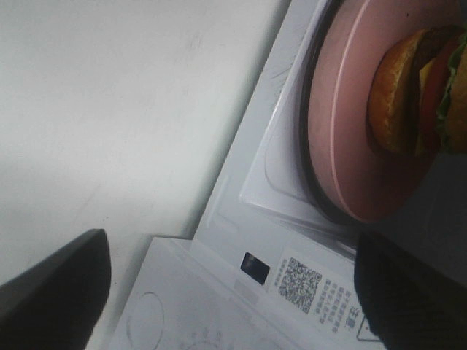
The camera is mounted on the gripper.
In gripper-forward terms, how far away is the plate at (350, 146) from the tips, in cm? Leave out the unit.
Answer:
19.3
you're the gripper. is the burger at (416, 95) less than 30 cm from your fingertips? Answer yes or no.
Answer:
yes
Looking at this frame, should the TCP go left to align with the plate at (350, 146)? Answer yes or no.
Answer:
no
